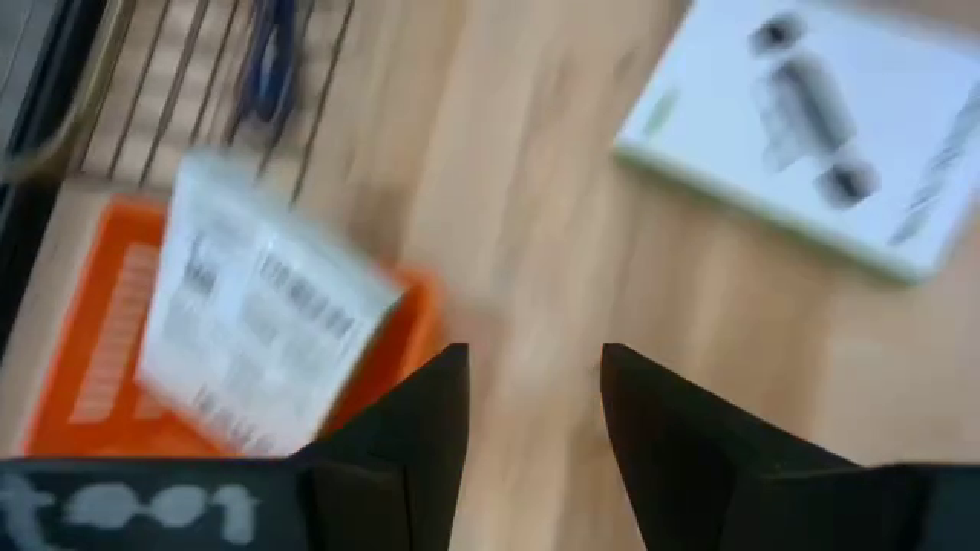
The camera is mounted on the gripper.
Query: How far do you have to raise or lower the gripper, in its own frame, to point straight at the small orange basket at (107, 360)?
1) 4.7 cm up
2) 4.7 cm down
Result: 2
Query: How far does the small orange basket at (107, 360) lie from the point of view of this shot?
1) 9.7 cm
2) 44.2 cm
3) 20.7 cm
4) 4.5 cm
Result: 3
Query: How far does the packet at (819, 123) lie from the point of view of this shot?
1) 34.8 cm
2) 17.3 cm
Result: 2
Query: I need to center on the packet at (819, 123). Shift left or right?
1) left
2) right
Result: 2
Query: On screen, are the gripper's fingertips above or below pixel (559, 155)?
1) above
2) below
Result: 2
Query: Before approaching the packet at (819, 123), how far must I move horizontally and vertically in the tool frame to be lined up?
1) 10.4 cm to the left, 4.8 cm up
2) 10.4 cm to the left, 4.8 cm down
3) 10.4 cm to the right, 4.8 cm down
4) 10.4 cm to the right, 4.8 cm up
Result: 4
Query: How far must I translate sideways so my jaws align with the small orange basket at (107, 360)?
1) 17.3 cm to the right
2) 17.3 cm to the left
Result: 2
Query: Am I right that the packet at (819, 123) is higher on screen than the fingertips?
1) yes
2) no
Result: 1
